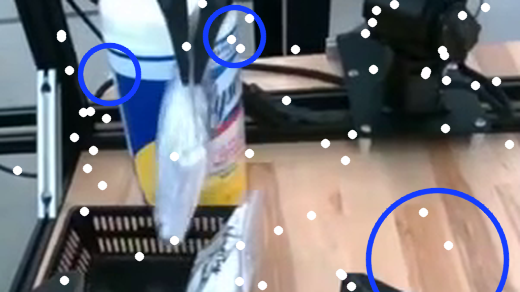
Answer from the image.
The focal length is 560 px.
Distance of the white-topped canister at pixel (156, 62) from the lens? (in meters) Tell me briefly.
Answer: About 0.411 m from the camera.
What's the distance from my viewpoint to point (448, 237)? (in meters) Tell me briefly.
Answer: Its depth is about 0.504 m.
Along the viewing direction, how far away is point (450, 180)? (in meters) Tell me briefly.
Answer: I'd say 0.561 m.
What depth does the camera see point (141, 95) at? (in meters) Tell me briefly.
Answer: Somewhere near 0.430 m.
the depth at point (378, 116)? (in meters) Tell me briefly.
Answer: About 0.601 m.
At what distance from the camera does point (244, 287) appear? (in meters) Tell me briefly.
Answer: It's 0.384 m away.
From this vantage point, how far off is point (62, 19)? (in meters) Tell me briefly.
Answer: Somewhere near 0.535 m.
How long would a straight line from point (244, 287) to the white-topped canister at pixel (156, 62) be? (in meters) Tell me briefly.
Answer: approx 0.173 m
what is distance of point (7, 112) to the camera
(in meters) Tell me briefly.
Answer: Point (7, 112) sits about 0.649 m away.
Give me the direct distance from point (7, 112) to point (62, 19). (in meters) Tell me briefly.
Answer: I'd say 0.182 m.
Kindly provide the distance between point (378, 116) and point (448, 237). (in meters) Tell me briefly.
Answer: Somewhere around 0.150 m.
